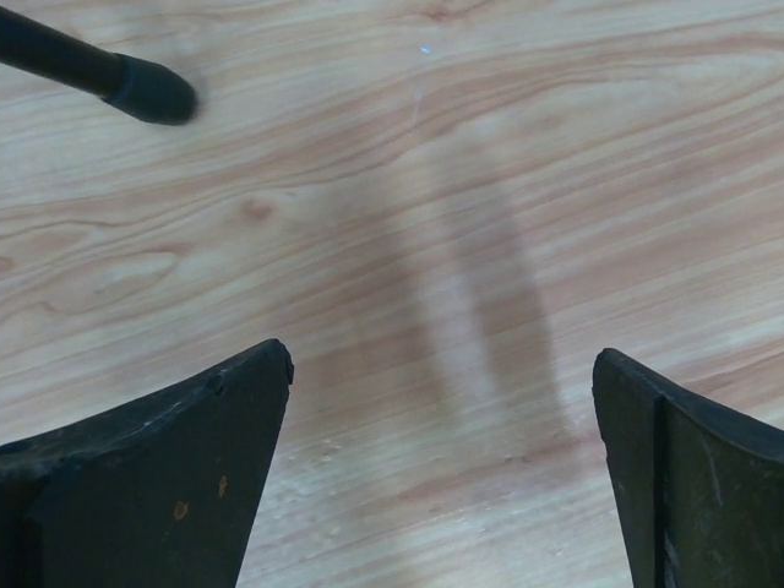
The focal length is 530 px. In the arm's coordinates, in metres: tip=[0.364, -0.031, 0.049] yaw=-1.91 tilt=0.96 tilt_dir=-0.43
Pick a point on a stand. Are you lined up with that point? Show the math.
Stand: pixel (148, 87)
Spot straight below the gripper: (432, 349)
Gap right in the picture ≈ -0.087 m
Gap up in the picture ≈ 0.081 m
Picture right, in the arm's axes = (cos(yaw), sin(yaw)) = (cos(-1.91), sin(-1.91)) = (-0.333, -0.943)
Picture up, in the arm's axes = (-sin(yaw), cos(yaw)) = (0.943, -0.333)
Move = gap right × picture right + gap up × picture up = -0.087 × (-0.333, -0.943) + 0.081 × (0.943, -0.333) = (0.105, 0.055) m
New position = tip + move = (0.364, -0.031) + (0.105, 0.055) = (0.469, 0.024) m
Distance to move = √(0.105² + 0.055²) = 0.119 m
Lined up (within 0.02 m)? 0.119 ≥ 0.02, so no
